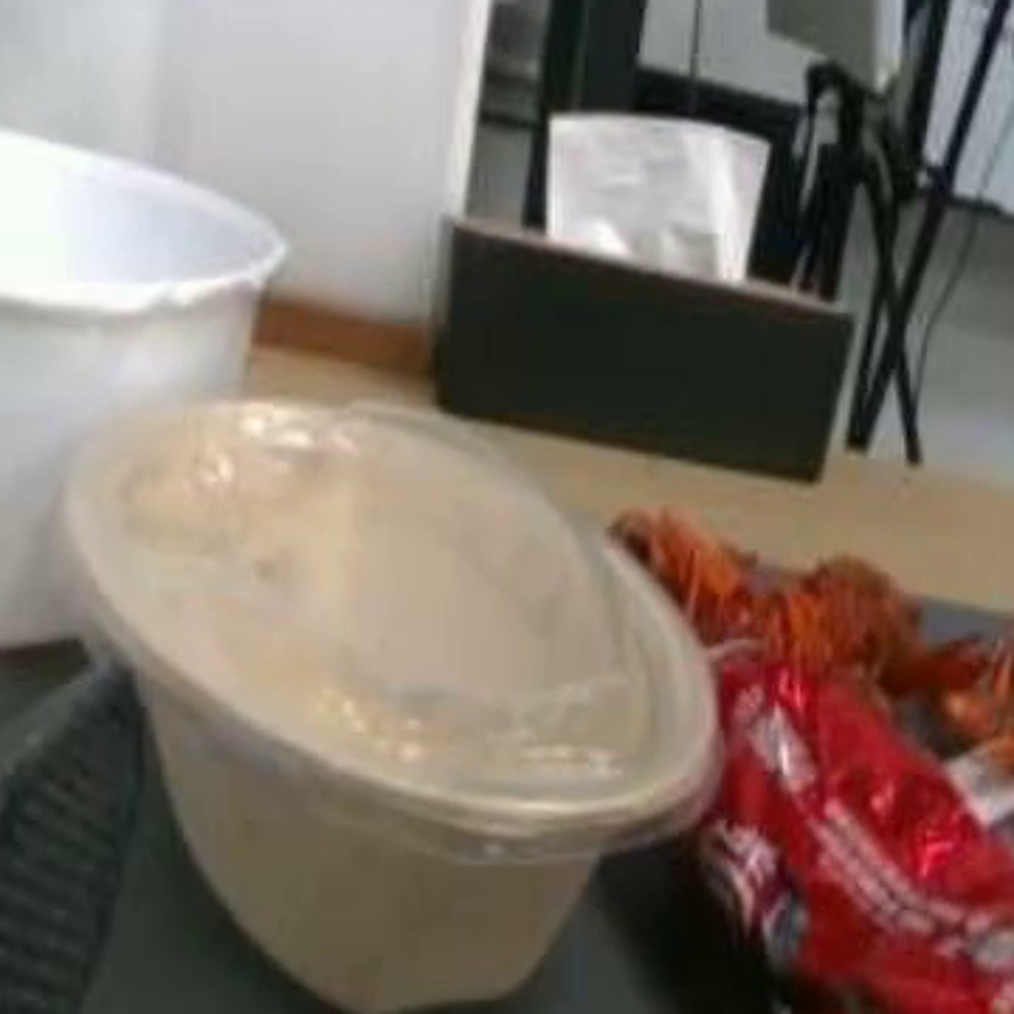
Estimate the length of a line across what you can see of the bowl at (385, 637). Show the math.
Real span ~ 13.2 cm
Edges: (182, 831), (539, 491)
Span in the image = sqrt((539 - 182)**2 + (831 - 491)**2) = 493 px
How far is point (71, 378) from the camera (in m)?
0.39
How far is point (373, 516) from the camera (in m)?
0.41
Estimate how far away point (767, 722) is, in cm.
35.6
